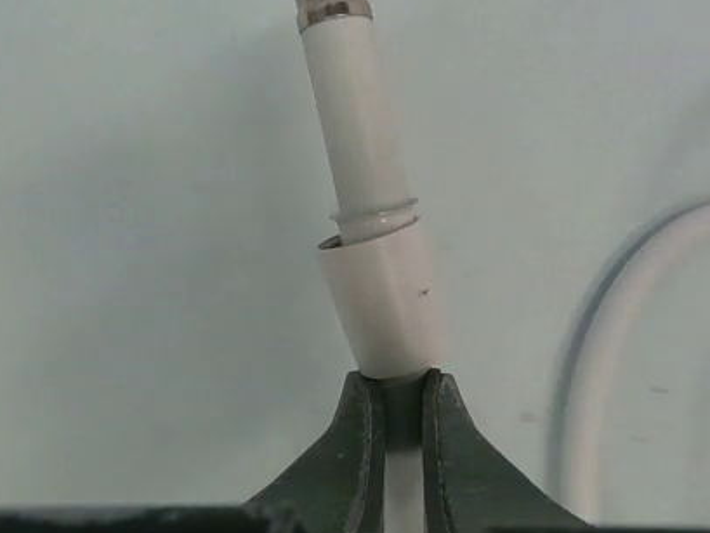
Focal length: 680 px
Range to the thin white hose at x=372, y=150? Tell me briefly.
Somewhere near 13.1 cm.
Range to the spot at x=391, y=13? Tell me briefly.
Somewhere near 23.1 cm.
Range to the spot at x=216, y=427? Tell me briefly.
Somewhere near 20.2 cm.
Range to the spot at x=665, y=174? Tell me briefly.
Somewhere near 27.6 cm.
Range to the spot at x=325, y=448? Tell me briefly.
Somewhere near 9.9 cm.
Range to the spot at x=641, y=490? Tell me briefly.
Somewhere near 26.3 cm.
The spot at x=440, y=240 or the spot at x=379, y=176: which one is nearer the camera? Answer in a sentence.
The spot at x=379, y=176 is closest.
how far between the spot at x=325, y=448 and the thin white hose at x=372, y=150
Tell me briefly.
Looks like 5.9 cm.
